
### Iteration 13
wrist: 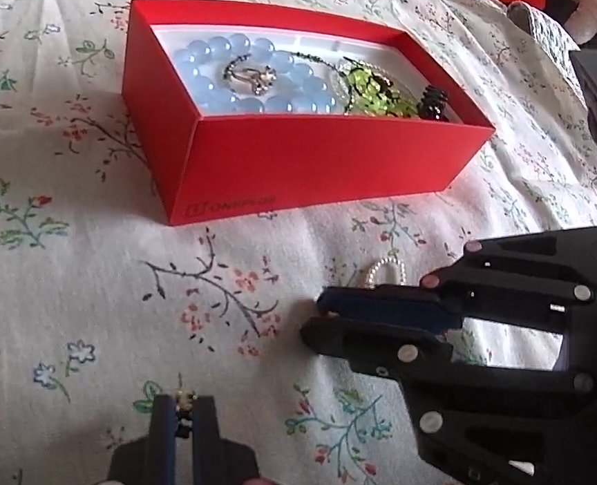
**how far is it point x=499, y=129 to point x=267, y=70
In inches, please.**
Best guess: 10.7 inches.


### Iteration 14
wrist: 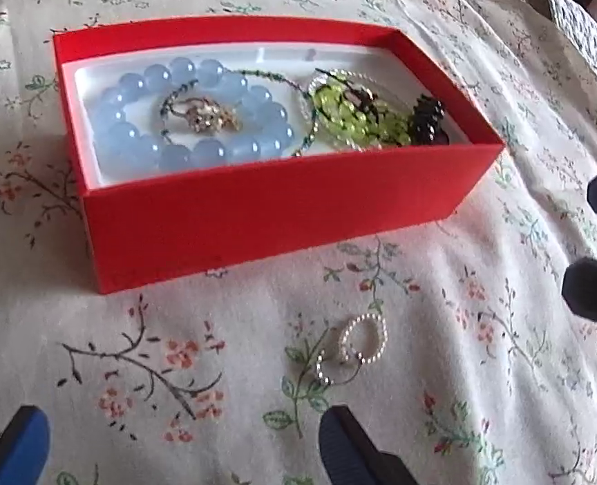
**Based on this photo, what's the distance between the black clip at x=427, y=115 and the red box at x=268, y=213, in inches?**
My estimate is 3.6 inches.

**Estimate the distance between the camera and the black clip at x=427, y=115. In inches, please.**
Depth: 7.1 inches.

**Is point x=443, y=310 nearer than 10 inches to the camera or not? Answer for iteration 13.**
Yes

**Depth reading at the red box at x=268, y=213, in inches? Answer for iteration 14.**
Its depth is about 5.6 inches.

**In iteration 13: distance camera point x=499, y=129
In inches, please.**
Point x=499, y=129 sits about 14.3 inches away.

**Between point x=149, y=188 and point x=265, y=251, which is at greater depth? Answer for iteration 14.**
Point x=265, y=251 is more distant.

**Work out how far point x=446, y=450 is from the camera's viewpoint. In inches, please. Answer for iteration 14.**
5.7 inches, roughly.

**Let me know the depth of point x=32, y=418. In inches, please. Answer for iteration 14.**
Estimated at 3.3 inches.

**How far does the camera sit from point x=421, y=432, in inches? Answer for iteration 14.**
Close to 5.8 inches.

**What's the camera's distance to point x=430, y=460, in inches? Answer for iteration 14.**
Roughly 5.6 inches from the viewpoint.

